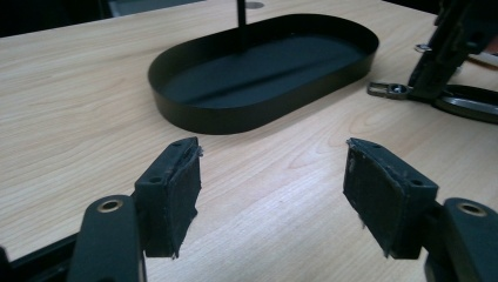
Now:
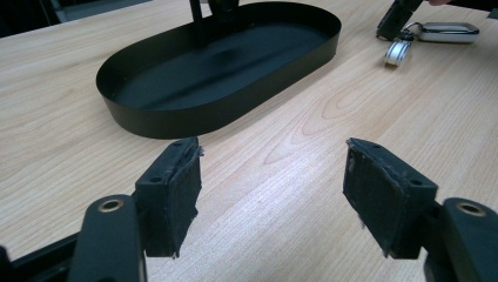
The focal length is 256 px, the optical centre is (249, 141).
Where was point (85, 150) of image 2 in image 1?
[131, 135]
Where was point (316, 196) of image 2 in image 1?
[334, 204]
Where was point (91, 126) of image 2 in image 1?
[138, 113]
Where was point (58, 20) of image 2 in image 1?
[109, 10]
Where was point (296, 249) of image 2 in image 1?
[309, 248]
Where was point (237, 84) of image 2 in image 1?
[272, 90]
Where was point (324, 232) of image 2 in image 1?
[337, 237]
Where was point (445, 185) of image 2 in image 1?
hidden
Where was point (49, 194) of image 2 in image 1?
[100, 168]
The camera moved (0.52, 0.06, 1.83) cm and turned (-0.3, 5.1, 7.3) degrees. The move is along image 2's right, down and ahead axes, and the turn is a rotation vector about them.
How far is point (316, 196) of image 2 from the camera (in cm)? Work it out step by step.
Match in image 1: (334, 204)
Lens distortion: small
Without the rotation = (334, 204) rotated by (0.3, -5.1, -7.3) degrees = (316, 191)
Parallax in y = 191 - 196 = -5 px, too small to triangulate
Depth ≈ 17.1 cm
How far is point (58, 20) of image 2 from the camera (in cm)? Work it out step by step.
Match in image 1: (109, 10)
Lens distortion: small
Without the rotation = (109, 10) rotated by (0.3, -5.1, -7.3) degrees = (60, 22)
Parallax in x = 60 - 58 = 2 px, too small to triangulate
Depth ≈ 129.7 cm
